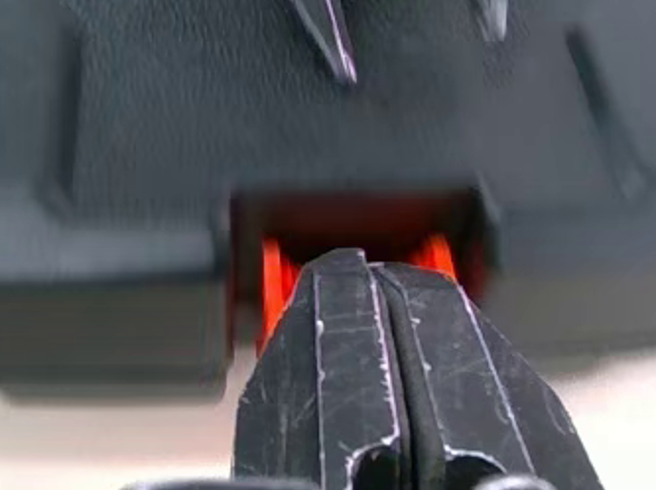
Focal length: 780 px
**Locate an orange latch with one point.**
(x=276, y=272)

